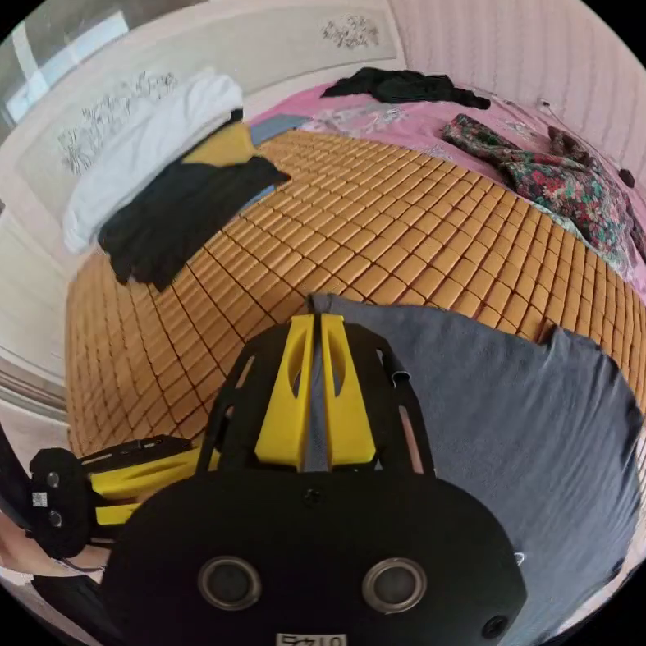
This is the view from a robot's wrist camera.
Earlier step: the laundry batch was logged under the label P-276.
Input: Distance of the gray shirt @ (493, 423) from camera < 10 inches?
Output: yes
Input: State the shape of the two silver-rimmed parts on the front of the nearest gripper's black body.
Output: They are round.
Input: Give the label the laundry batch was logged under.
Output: P-276
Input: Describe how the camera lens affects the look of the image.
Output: The wide fisheye lens bends straight lines into curves and leaves the corners of the image black.
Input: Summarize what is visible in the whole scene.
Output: A black gripper with yellow fingers is positioned at a dark gray garment on a bed covered with a tan, tile-patterned mat. Other clothes lie around the bed, including a pile with white, mustard and black pieces on the left and a floral item on pink bedding on the right. A second gripper with yellow fingers is partly visible at the lower left.
